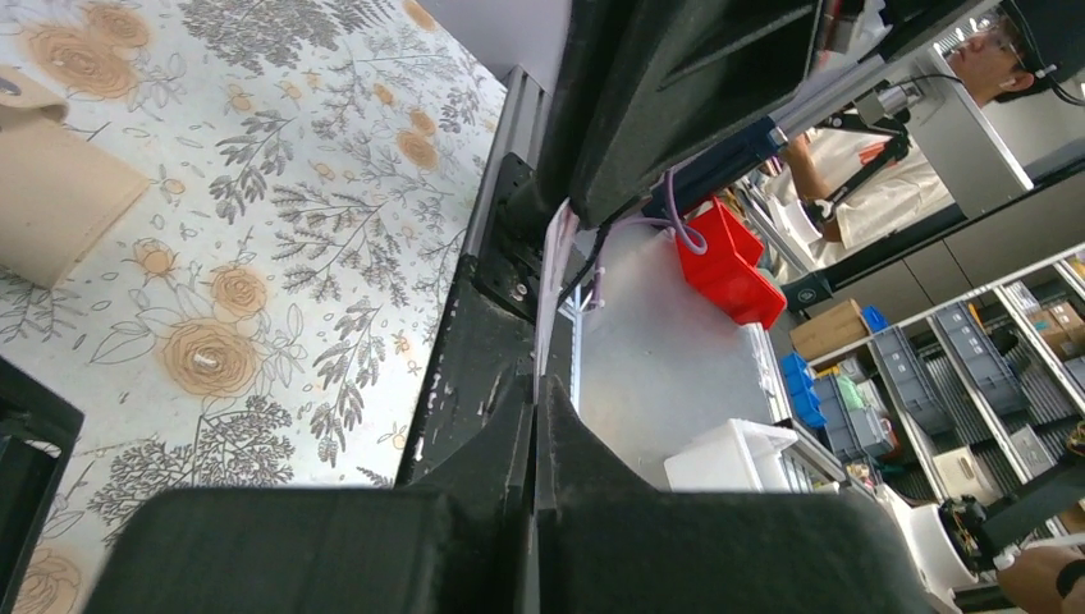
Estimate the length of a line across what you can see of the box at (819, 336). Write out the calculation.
Physical span ≈ 50.2 cm
Edge pixels: (796, 348), (861, 316)
Span in pixels = √((861 - 796)² + (348 - 316)²) = 72 px
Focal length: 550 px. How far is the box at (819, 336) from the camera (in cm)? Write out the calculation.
Depth = focal length · physical span / span in pixels = 550 · 50.2 / 72 = 383.5 cm
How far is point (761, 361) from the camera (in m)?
0.838
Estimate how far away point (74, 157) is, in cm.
23.7
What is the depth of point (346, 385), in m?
0.299
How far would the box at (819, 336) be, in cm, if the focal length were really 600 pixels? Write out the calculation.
Depth = focal length · physical span / span in pixels = 600 · 50.2 / 72 = 418.3 cm
